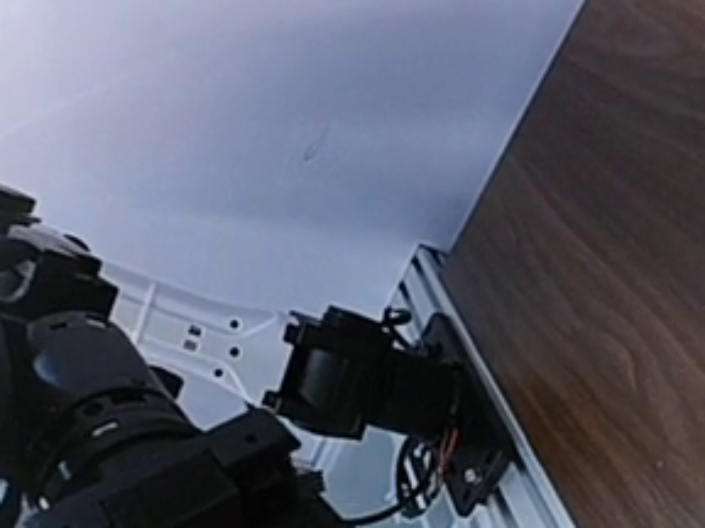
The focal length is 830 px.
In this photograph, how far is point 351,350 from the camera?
1.863ft

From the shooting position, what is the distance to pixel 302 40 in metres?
0.710

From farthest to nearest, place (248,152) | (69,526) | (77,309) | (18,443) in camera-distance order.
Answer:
(248,152)
(77,309)
(18,443)
(69,526)

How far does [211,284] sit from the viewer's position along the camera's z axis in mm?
801

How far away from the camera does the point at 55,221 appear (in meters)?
0.753

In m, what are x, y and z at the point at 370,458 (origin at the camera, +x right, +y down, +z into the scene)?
(0.014, 0.180, 0.759)

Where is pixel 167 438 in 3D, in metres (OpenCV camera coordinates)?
(-0.049, 0.044, 0.209)

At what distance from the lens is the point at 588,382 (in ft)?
1.606

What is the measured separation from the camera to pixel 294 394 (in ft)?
1.845

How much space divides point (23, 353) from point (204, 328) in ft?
1.000

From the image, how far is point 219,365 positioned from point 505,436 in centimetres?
19.9

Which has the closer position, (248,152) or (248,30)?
(248,30)

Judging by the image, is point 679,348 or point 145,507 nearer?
point 145,507

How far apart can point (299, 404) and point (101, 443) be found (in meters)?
0.364

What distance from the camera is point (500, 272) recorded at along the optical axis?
646 millimetres

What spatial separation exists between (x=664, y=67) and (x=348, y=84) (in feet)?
0.981

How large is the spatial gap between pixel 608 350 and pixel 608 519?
10.6 cm

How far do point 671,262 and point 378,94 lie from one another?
1.190 feet

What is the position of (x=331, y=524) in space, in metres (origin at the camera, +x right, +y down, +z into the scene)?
(-0.006, 0.056, 0.175)

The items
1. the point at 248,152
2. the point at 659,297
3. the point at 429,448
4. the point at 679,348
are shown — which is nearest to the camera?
the point at 679,348

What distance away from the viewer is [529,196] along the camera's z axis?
25.31 inches

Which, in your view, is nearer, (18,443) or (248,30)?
(18,443)

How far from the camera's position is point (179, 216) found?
768mm
